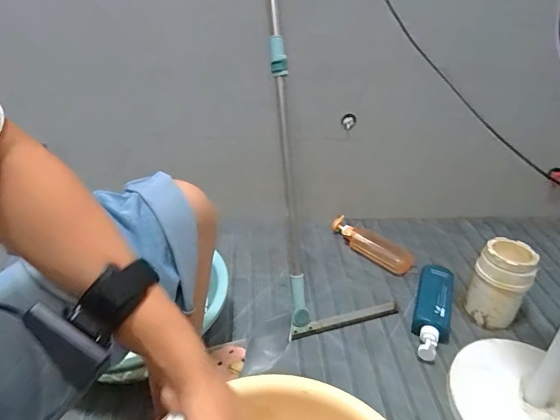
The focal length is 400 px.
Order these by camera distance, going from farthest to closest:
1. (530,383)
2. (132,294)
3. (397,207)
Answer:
(397,207)
(530,383)
(132,294)

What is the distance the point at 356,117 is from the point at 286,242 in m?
0.38

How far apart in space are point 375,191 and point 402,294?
314mm

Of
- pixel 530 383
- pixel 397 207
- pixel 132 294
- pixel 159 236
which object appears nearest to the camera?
pixel 132 294

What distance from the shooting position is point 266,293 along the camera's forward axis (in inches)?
38.50

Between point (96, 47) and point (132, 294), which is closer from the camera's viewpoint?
point (132, 294)

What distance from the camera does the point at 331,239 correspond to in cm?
113.4

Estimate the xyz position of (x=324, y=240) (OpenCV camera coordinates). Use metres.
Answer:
(0.123, 0.086, 1.111)

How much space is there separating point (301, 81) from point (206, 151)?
13.02 inches

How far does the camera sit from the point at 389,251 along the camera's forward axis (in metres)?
1.06

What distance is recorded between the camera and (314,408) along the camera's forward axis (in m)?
0.46

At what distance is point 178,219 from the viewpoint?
0.48m

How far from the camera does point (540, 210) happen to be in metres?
1.35

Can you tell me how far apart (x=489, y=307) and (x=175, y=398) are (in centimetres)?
79.5

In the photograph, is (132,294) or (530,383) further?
(530,383)

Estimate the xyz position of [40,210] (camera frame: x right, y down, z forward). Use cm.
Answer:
(-17.4, 0.1, 29.2)

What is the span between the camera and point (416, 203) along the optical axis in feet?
3.65

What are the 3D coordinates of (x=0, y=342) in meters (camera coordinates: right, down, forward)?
(-0.259, 0.123, 0.374)

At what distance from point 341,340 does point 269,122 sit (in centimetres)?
55.3

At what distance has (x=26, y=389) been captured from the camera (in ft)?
1.18

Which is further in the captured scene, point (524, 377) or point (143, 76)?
point (143, 76)

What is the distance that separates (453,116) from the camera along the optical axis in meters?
0.77

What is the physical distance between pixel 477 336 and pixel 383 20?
677 mm
